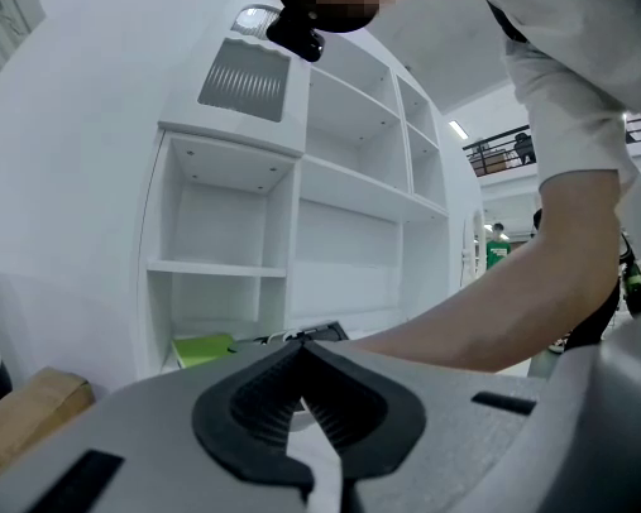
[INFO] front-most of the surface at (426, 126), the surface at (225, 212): the surface at (225, 212)
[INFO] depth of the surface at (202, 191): 472 mm
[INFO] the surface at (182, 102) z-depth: 232 mm
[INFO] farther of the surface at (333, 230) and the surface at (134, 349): the surface at (333, 230)
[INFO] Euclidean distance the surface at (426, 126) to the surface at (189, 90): 1001 mm
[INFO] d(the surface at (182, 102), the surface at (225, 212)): 323 mm
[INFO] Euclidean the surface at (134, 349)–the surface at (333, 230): 698 mm
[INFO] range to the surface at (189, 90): 227 mm
